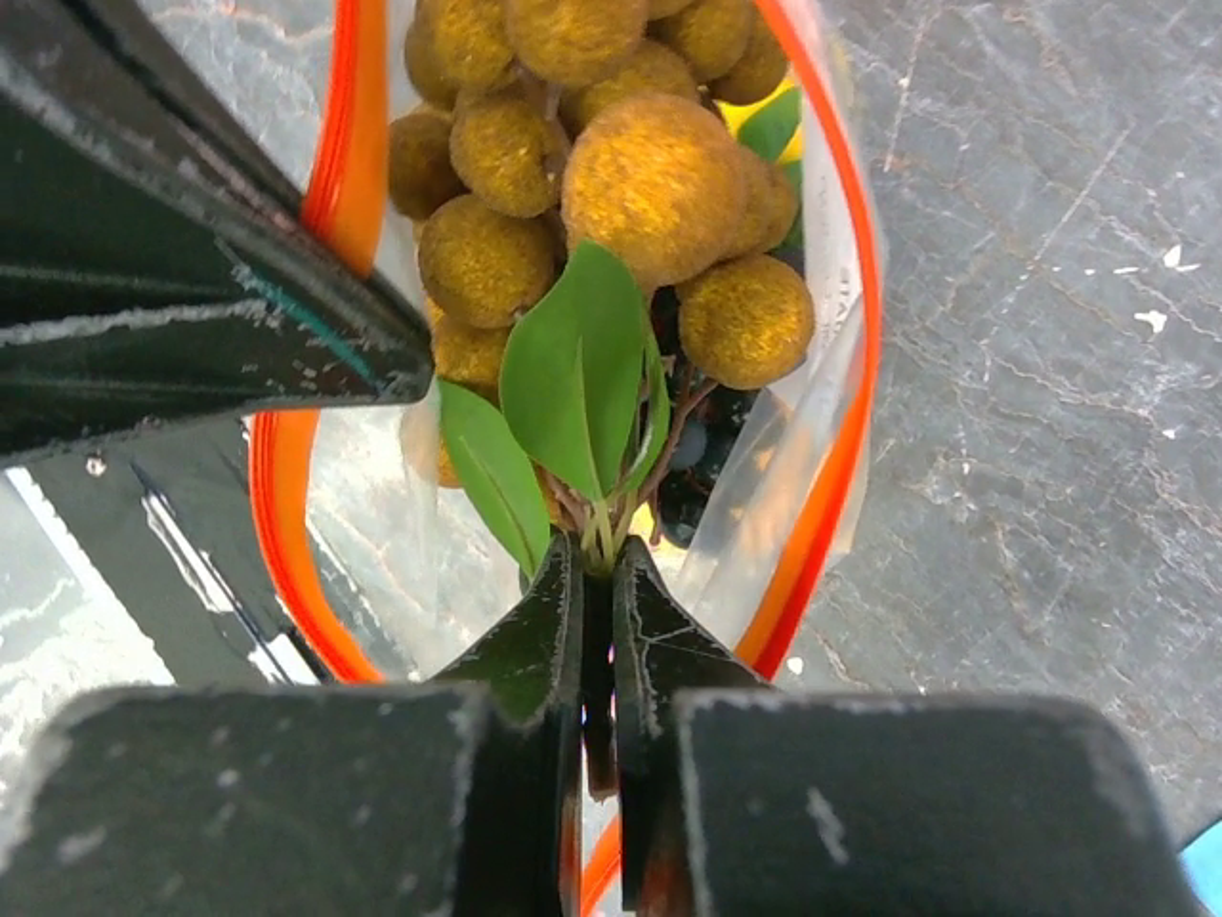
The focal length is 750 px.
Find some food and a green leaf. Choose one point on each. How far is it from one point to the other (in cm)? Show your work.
Food: at (485, 258), depth ≈ 14.0 cm
Green leaf: at (569, 371), depth ≈ 12.0 cm
Offset across the image ≈ 2.9 cm
Depth offset = 14.0 − 12.0 = 2.0 cm
Straight-line distance = √(offset across the image² + depth offset²) = √(2.9² + 2.0²) = 3.5 cm
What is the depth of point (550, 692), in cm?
7.5
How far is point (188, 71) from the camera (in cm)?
10.1
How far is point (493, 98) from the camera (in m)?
0.129
